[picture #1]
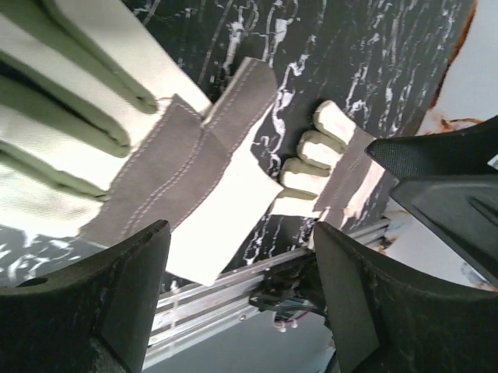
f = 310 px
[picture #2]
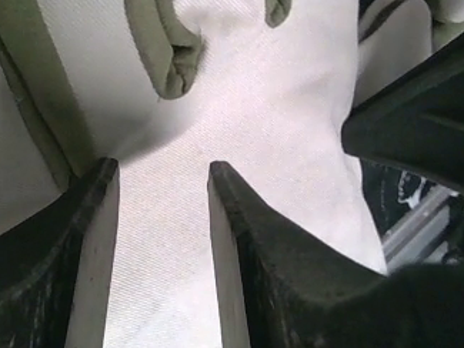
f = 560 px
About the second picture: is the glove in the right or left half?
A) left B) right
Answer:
A
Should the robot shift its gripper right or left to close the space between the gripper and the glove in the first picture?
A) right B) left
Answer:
A
